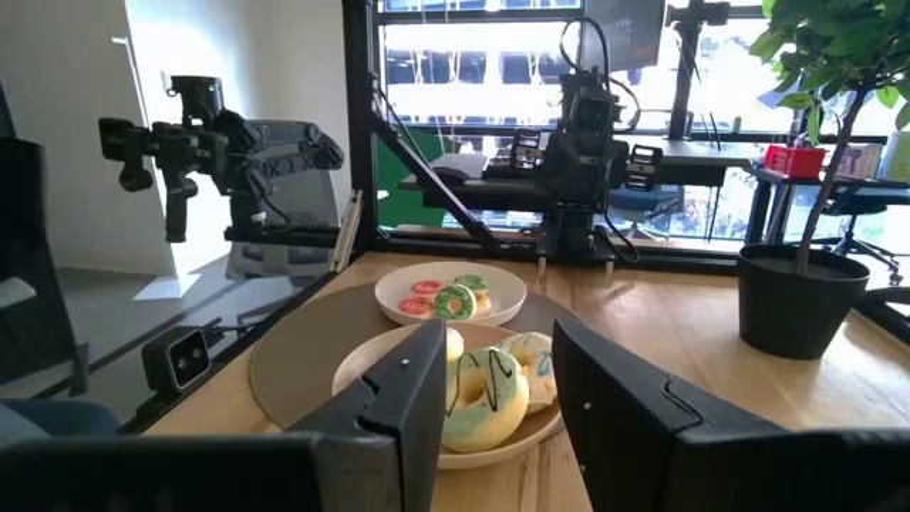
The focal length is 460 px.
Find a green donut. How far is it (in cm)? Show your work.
Location: (457, 300)
Endpoints: (435, 302), (475, 302)
Apparent size = 475 - 435 = 40 px
Physical size ~ 4.8 cm
Depth = focal length * physical size / apparent size = 460 * 4.8 / 40 = 55.2 cm
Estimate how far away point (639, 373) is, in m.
0.08
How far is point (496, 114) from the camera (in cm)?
334.6
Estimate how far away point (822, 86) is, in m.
0.44
